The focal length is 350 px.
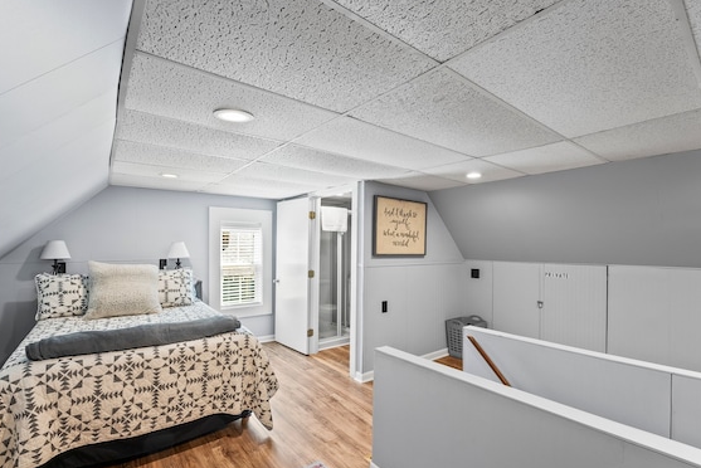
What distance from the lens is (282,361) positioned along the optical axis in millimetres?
4280

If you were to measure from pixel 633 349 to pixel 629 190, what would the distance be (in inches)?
60.4

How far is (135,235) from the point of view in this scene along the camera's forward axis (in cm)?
417

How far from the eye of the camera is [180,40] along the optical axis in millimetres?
1163

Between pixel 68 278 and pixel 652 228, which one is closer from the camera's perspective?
pixel 652 228

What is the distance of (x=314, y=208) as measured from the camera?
15.0 ft

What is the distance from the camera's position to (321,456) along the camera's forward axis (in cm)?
237

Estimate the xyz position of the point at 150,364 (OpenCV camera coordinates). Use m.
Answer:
(-1.31, 0.85, 2.31)

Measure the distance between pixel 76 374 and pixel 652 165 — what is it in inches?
163

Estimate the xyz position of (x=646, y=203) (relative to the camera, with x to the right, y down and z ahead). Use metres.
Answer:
(2.42, -0.25, 2.73)

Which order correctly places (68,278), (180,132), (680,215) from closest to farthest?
1. (180,132)
2. (680,215)
3. (68,278)

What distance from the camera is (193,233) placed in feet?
15.0

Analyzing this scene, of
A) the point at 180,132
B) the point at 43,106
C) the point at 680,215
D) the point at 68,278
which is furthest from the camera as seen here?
the point at 68,278

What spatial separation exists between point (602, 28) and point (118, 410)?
10.0ft

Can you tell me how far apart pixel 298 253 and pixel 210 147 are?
2.36 m

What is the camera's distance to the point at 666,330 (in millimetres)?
2951

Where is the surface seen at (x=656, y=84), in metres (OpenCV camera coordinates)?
(1.26, -0.61, 1.38)

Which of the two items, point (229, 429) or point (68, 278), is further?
point (68, 278)

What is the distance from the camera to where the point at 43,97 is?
1139mm

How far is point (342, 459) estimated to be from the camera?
2321mm

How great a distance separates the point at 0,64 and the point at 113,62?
1.51 ft

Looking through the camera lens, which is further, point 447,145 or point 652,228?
point 652,228

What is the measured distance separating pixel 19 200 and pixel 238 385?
5.84ft
